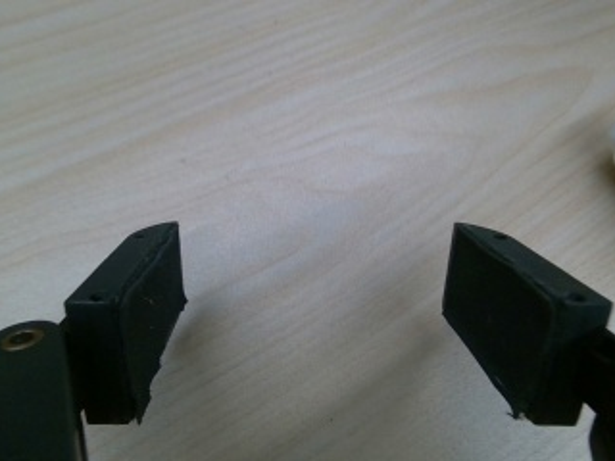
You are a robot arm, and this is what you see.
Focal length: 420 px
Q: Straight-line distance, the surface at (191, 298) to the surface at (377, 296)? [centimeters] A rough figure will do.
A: Around 5 cm.
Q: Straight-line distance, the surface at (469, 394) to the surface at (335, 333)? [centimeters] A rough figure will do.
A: Around 4 cm.
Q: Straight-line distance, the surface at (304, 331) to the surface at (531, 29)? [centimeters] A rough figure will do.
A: Around 15 cm.
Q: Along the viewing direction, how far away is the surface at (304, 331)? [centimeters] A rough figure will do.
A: Looks like 11 cm.
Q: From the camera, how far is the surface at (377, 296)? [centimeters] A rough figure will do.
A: The depth is 11 cm.
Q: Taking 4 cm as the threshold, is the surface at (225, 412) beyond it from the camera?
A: yes
